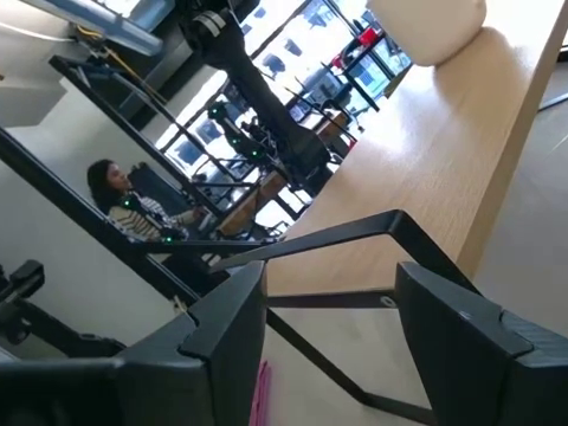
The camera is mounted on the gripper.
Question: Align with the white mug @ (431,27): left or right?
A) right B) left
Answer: A) right

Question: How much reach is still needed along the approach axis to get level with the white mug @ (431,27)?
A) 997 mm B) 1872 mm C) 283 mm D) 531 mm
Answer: C) 283 mm

